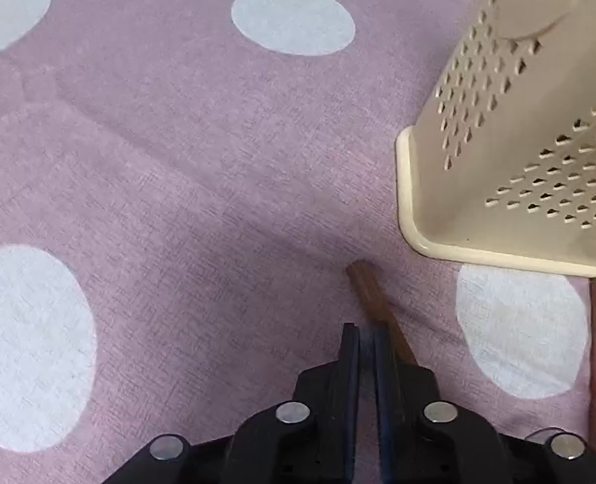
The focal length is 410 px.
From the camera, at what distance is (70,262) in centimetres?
12.5

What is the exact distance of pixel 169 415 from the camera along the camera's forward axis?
11.1cm

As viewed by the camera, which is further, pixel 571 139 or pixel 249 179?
pixel 249 179

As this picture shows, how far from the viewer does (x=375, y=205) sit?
15.3cm

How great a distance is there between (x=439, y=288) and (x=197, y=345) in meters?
0.09

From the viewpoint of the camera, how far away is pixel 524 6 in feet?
0.25

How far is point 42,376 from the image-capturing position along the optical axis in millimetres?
108

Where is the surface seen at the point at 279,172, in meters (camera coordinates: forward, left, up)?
(0.153, 0.007, 0.026)

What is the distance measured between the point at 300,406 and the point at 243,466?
0.02 m

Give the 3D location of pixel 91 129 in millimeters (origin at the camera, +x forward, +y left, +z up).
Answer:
(148, 87, 45)

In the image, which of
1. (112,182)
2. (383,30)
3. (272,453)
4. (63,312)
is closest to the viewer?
(272,453)

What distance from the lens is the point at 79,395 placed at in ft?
0.35

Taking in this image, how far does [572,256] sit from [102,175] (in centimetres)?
19.4

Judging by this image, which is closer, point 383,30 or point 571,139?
point 571,139

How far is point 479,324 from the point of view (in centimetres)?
13.8

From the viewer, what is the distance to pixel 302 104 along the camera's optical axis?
0.558ft

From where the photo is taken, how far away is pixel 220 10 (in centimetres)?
19.1

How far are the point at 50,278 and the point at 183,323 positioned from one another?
0.168 ft

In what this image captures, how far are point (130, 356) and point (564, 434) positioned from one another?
0.386 feet

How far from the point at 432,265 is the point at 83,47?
0.19 metres

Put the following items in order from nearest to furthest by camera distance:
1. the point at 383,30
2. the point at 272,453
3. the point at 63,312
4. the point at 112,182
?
1. the point at 272,453
2. the point at 63,312
3. the point at 112,182
4. the point at 383,30

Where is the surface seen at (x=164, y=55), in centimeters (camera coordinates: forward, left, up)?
(17.1, 6.6, 8.6)

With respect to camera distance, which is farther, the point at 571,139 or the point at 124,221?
the point at 124,221
